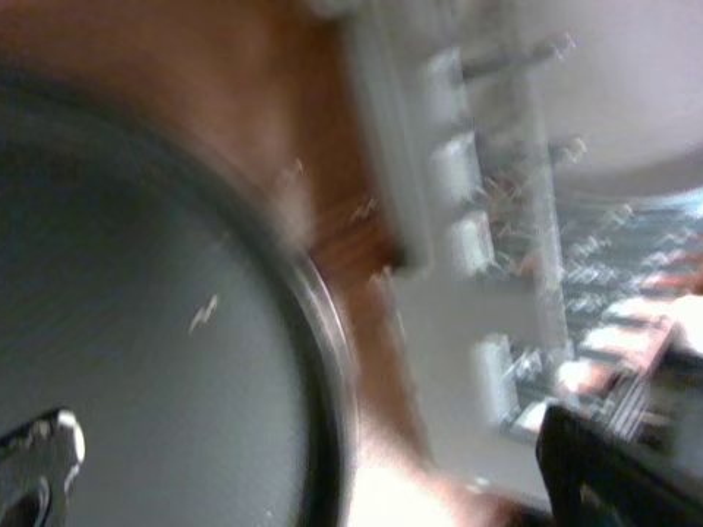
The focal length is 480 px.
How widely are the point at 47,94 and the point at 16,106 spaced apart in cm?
1.2

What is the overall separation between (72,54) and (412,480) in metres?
0.317

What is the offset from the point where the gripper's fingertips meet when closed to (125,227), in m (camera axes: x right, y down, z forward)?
(-0.085, -0.049, 0.095)

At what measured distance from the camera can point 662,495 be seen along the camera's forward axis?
0.067 m

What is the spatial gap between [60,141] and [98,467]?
0.132 m

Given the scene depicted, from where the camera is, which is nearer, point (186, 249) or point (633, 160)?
point (186, 249)

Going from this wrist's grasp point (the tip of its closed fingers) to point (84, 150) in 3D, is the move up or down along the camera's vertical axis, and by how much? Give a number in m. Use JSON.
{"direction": "up", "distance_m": 0.078}

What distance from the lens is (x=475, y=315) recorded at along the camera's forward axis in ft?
0.860

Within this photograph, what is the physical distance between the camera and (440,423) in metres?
0.314

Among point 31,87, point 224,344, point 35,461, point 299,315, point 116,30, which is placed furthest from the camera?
point 299,315

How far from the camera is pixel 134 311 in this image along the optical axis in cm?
19.4

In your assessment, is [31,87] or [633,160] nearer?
[31,87]

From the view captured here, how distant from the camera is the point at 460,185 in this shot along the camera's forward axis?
244 mm

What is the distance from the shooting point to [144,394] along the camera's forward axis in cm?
19.8

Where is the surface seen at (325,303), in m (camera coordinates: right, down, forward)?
(-0.015, 0.023, 0.269)

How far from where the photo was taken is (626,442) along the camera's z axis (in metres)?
0.078

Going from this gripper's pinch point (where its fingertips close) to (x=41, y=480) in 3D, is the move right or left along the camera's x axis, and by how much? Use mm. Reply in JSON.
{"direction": "left", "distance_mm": 45}

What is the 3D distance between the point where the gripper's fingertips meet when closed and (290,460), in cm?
17.7

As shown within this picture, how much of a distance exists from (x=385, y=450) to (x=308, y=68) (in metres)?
0.238

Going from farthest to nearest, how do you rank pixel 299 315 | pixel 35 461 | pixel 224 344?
1. pixel 299 315
2. pixel 224 344
3. pixel 35 461

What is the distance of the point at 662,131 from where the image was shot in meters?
0.275

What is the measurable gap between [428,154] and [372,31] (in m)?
0.067

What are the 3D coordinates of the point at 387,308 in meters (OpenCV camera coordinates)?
(0.022, 0.028, 0.304)

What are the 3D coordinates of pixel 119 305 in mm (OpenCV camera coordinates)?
(-96, 17, 189)

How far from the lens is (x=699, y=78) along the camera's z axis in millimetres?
259

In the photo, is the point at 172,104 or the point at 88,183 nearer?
the point at 88,183

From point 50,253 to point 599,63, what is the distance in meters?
0.295
